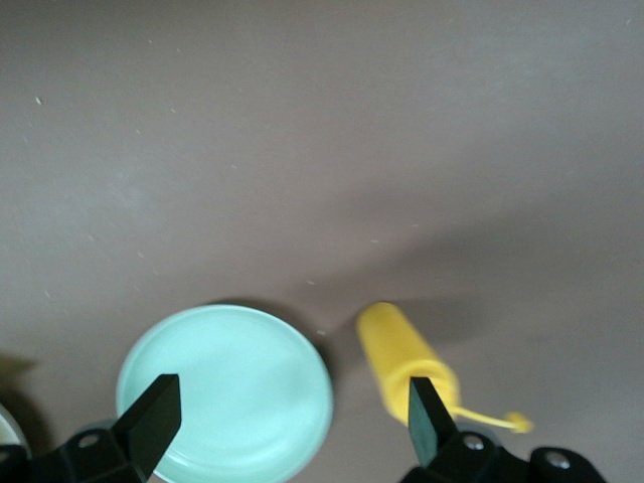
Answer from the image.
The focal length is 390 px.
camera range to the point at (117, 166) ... 353 mm.
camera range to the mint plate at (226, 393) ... 388 mm.
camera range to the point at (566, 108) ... 375 mm.
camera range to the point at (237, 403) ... 390 mm.
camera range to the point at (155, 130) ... 350 mm.
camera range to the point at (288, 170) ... 365 mm.
